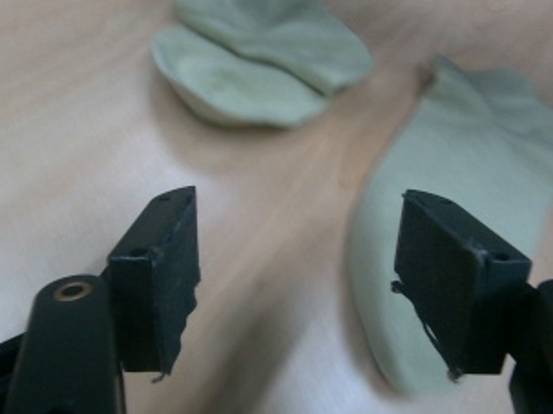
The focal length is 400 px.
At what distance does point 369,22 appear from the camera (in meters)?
0.236

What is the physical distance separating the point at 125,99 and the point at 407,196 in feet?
0.403

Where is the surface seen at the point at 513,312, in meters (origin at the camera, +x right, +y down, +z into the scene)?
(0.042, 0.019, 0.072)

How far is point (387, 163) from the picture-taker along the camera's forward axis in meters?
0.182

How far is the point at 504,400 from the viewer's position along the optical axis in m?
0.140

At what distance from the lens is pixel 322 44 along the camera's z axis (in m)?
0.198

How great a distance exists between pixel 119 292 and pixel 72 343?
0.015m

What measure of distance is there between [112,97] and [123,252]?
0.114 meters

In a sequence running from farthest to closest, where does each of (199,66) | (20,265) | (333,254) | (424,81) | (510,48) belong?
(510,48) > (424,81) > (199,66) > (333,254) > (20,265)

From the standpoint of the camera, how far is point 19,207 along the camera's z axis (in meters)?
0.129

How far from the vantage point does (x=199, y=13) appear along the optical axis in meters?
0.187

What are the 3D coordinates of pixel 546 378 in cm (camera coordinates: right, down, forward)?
(4.2, 2.7, 6.3)

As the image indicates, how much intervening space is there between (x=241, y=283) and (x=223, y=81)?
3.71 inches

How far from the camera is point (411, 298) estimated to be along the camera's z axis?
0.305 ft

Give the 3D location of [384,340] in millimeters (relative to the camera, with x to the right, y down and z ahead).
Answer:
(37, 46, 138)

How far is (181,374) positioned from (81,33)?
0.152m

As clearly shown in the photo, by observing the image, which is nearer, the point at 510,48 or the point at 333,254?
the point at 333,254

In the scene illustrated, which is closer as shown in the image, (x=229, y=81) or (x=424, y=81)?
(x=229, y=81)

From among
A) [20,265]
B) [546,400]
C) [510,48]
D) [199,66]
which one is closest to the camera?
[546,400]

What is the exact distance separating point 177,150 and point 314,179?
0.187 feet

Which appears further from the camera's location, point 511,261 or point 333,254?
point 333,254

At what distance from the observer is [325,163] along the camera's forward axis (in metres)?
0.173

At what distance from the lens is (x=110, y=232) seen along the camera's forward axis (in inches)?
5.22
